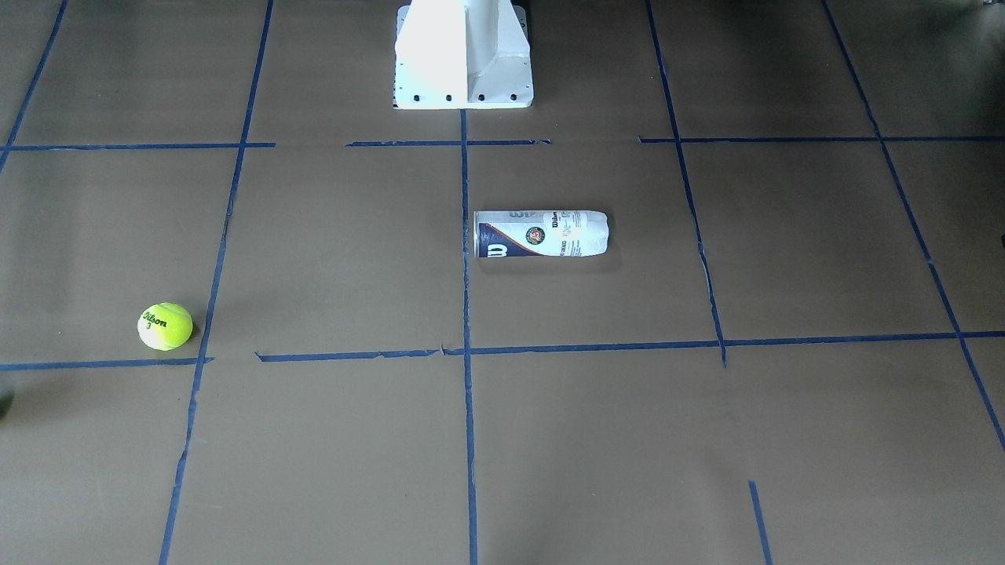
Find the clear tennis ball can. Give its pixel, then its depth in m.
(497, 234), 0.843 m
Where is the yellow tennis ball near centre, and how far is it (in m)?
(162, 326), 0.767 m
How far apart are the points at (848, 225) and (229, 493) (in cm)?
108.2
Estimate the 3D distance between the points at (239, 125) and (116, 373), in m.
0.469
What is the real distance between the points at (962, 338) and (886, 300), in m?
0.128
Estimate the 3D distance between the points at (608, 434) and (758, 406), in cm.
23.5
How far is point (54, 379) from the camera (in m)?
0.785
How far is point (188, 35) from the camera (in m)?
1.071
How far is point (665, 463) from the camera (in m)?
0.778
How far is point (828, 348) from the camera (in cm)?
86.2
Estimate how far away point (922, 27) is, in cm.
118.7
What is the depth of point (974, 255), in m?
0.949
